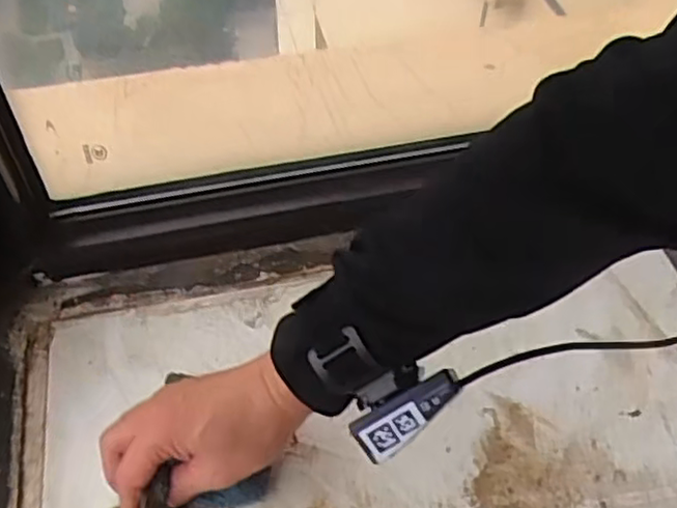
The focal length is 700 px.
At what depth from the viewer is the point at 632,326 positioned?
1.877 ft

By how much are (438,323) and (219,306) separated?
23.6 centimetres

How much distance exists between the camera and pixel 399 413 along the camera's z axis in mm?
417

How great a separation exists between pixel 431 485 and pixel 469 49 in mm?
502

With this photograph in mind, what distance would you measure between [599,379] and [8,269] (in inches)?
18.35

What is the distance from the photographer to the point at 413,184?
599 millimetres

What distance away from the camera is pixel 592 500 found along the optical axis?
477 mm

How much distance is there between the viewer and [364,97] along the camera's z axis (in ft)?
2.556

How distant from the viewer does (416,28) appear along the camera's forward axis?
2.586 feet

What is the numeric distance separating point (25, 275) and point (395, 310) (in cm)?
33.2

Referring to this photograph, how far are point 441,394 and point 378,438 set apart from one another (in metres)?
0.046

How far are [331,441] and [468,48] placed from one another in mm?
489

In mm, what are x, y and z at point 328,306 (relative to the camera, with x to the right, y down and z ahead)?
(-6, 30, 406)

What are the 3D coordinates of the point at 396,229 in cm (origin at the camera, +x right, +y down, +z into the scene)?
(3.1, -1.3, 37.6)

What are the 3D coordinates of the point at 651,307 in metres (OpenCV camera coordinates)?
(0.258, 0.044, 0.580)

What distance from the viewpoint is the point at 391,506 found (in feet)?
1.560

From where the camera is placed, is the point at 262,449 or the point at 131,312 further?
the point at 131,312

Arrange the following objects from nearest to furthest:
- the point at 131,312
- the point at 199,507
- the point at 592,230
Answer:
the point at 592,230 < the point at 199,507 < the point at 131,312

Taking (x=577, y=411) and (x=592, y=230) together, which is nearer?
(x=592, y=230)

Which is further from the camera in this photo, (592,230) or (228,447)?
(228,447)

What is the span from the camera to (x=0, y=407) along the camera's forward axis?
0.513 m

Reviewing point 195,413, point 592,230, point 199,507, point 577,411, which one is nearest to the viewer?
point 592,230

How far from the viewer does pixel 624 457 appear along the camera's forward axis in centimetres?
49.6
